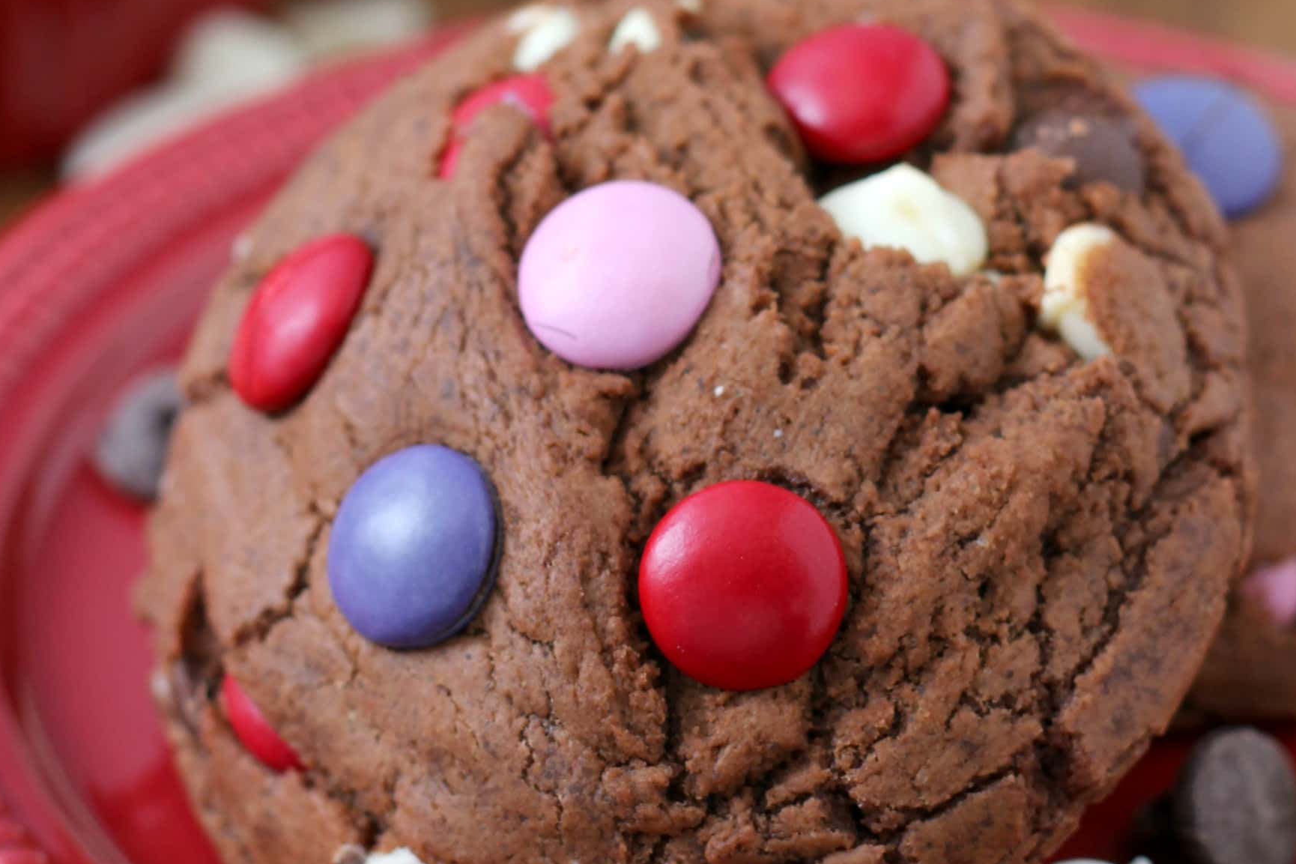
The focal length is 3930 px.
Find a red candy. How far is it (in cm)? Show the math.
Location: (742, 587)
Opposite edges: (688, 676), (797, 497)
Size in pixels = √((797 − 688)² + (676 − 497)²) = 210 px
Real size ≈ 1.2 cm
Distance from the camera = focal length × real size ÷ size in pixels = 3930 × 1.2 ÷ 210 = 22.5 cm
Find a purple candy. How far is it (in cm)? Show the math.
Location: (414, 546)
Opposite edges: (382, 644), (449, 447)
Size in pixels = √((449 − 382)² + (644 − 447)²) = 208 px
Real size ≈ 1.3 cm
Distance from the camera = focal length × real size ÷ size in pixels = 3930 × 1.3 ÷ 208 = 24.6 cm
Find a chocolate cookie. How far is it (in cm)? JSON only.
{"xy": [690, 502], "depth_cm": 23.5}
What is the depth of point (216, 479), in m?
0.257
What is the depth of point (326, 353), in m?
0.252
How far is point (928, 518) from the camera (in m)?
0.238
